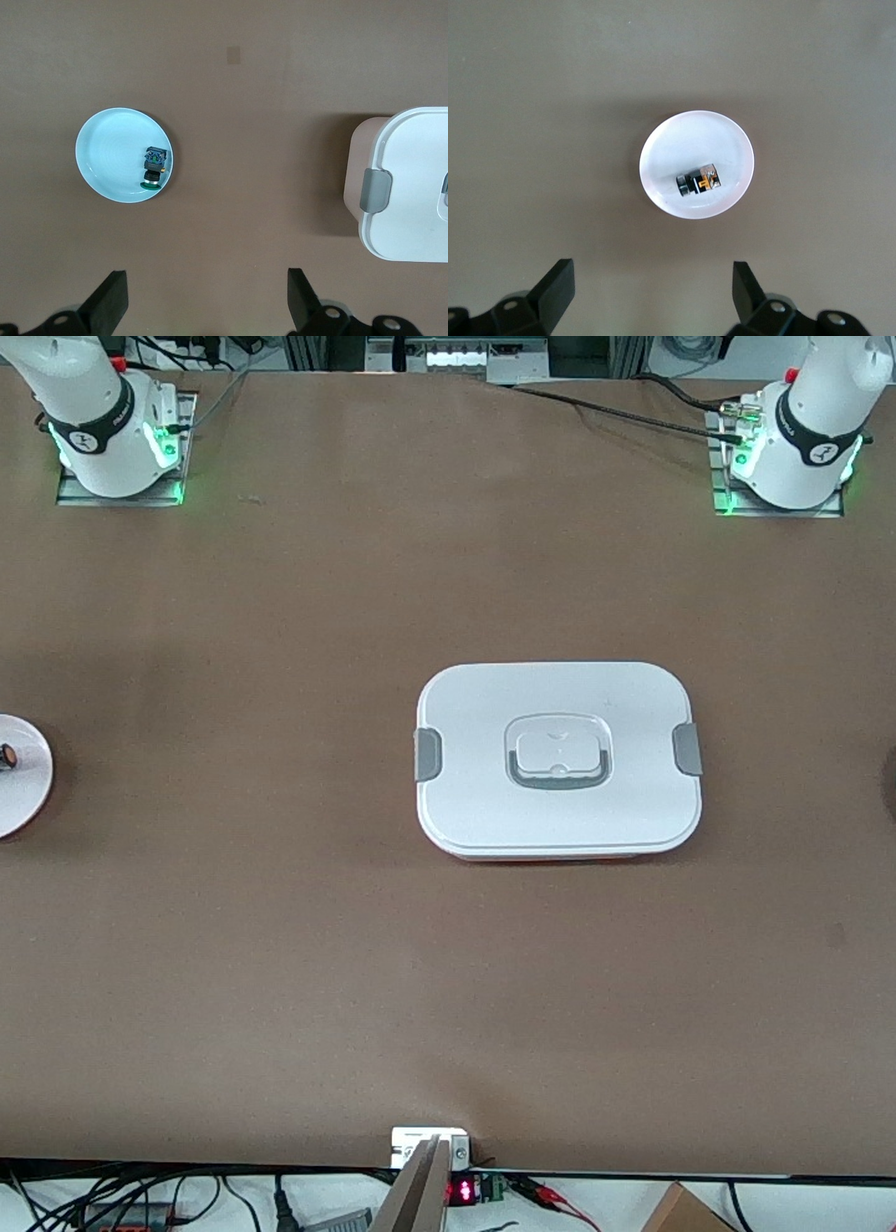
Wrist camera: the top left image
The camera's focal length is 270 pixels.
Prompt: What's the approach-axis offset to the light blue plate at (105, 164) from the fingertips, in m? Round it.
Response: 0.38 meters

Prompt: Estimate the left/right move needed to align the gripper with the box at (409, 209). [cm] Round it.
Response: 28 centimeters right

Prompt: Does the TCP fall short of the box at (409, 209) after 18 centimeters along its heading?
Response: yes

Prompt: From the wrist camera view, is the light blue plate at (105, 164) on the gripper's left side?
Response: yes

